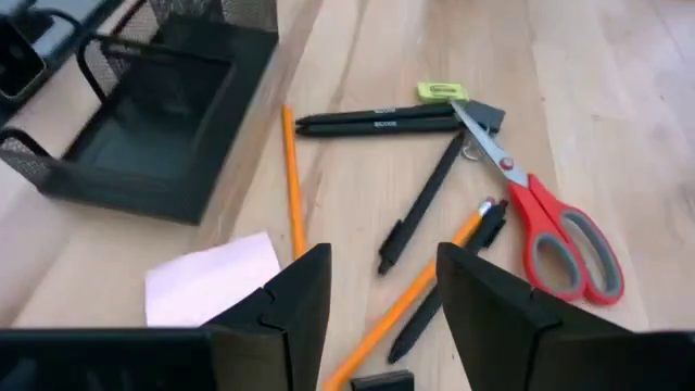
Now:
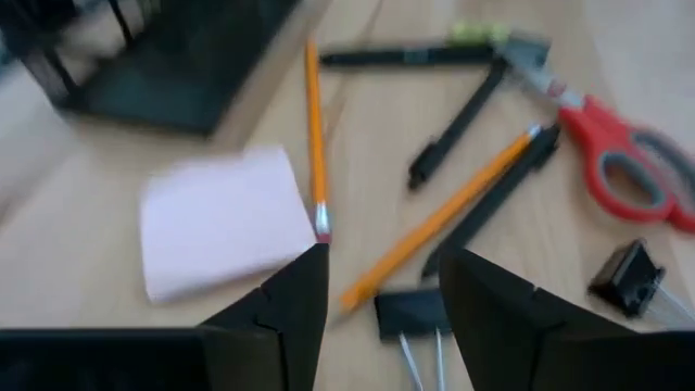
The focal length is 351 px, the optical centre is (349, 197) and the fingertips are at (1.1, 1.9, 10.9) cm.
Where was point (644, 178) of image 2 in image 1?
[567, 260]
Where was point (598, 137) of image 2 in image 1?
[536, 218]
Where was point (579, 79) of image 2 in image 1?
[528, 152]
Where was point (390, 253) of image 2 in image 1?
[363, 341]
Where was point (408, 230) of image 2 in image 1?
[378, 316]
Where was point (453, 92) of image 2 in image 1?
[419, 165]
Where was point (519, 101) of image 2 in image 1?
[475, 173]
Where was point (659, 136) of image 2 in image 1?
[583, 216]
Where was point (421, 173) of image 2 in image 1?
[389, 256]
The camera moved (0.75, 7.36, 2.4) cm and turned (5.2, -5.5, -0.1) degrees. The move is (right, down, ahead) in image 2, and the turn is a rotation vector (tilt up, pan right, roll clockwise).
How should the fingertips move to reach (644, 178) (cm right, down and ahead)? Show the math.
Same point in image 1: (567, 260)
Lens distortion: small
Corrected for the turn = (567, 260) rotated by (-5.2, 5.5, 0.1) degrees = (622, 300)
Parallax in y = 300 − 178 = 122 px
Pixels from centre = 300 − 197 = 103 px
Depth = (focal length × move down − pixels from centre × move ahead) ÷ parallax = (351 × 7.36 − 103 × 2.4) ÷ 122 = (2583.36 − 247.2) ÷ 122 = 2336.16 ÷ 122 = 19.1 cm
Right of the camera ≈ 16.3 cm
Down from the camera ≈ -1.0 cm
From the fingertips = (right, down, depth) − fingertips = (16.3, -1.0, 19.1) − (1.1, 1.9, 10.9) = (15.2, -2.9, 8.2) cm
Between the fingers? no
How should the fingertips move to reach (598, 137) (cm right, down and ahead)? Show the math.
Same point in image 1: (536, 218)
Lens distortion: small
Corrected for the turn = (536, 218) rotated by (-5.2, 5.5, 0.1) degrees = (584, 253)
Parallax in y = 253 − 137 = 116 px
Pixels from centre = 253 − 197 = 56 px
Depth = (focal length × move down − pixels from centre × move ahead) ÷ parallax = (351 × 7.36 − 56 × 2.4) ÷ 116 = (2583.36 − 134.4) ÷ 116 = 2448.96 ÷ 116 = 21.1 cm
Right of the camera ≈ 15.2 cm
Down from the camera ≈ -3.6 cm
From the fingertips = (right, down, depth) − fingertips = (15.2, -3.6, 21.1) − (1.1, 1.9, 10.9) = (14.1, -5.5, 10.2) cm
Between the fingers? no
